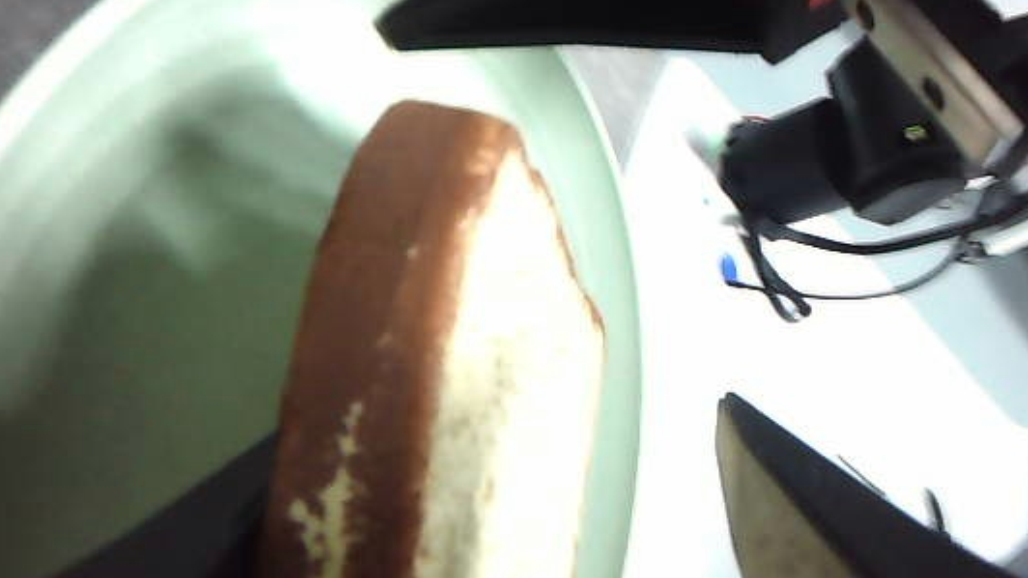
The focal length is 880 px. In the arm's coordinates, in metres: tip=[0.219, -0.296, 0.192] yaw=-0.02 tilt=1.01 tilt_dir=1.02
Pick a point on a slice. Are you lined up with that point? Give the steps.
Slice: at (497, 441)
Going straight down, the gripper lands at: (537, 420)
Gap right in the picture ≈ -0.020 m
Gap up in the picture ≈ -0.008 m
Picture right, in the arm's axes = (cos(yaw), sin(yaw)) = (cos(-0.02), sin(-0.02)) = (1.000, -0.020)
Picture up, in the arm's axes = (-sin(yaw), cos(yaw)) = (0.020, 1.000)
Move = gap right × picture right + gap up × picture up = -0.020 × (1.000, -0.020) + (-0.008) × (0.020, 1.000) = (-0.020, -0.008) m
New position = tip + move = (0.219, -0.296) + (-0.020, -0.008) = (0.199, -0.304) m
Distance to move = √((-0.020)² + (-0.008)²) = 0.022 m
Lined up (within 0.02 m)? 0.022 ≥ 0.02, so no
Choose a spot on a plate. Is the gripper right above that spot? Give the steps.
Plate: at (128, 229)
Going straight down, the gripper lands at: (537, 420)
Gap right in the picture ≈ -0.049 m
Gap up in the picture ≈ 0.031 m
Picture right, in the arm's axes = (cos(yaw), sin(yaw)) = (cos(-0.02), sin(-0.02)) = (1.000, -0.020)
Picture up, in the arm's axes = (-sin(yaw), cos(yaw)) = (0.020, 1.000)
Move = gap right × picture right + gap up × picture up = -0.049 × (1.000, -0.020) + 0.031 × (0.020, 1.000) = (-0.048, 0.032) m
New position = tip + move = (0.219, -0.296) + (-0.048, 0.032) = (0.171, -0.264) m
Distance to move = √((-0.048)² + 0.032²) = 0.058 m
Lined up (within 0.02 m)? 0.058 ≥ 0.02, so no
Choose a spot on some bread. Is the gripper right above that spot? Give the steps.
Bread: at (437, 401)
Going straight down, the gripper lands at: (537, 420)
Gap right in the picture ≈ -0.033 m
Gap up in the picture ≈ -0.007 m (measured in the arm's xy plane; from this camera angle, the point appears above the landing spot)
Picture right, in the arm's axes = (cos(yaw), sin(yaw)) = (cos(-0.02), sin(-0.02)) = (1.000, -0.020)
Picture up, in the arm's axes = (-sin(yaw), cos(yaw)) = (0.020, 1.000)
Move = gap right × picture right + gap up × picture up = -0.033 × (1.000, -0.020) + (-0.007) × (0.020, 1.000) = (-0.033, -0.006) m
New position = tip + move = (0.219, -0.296) + (-0.033, -0.006) = (0.186, -0.302) m
Distance to move = √((-0.033)² + (-0.006)²) = 0.034 m
Lined up (within 0.02 m)? 0.034 ≥ 0.02, so no
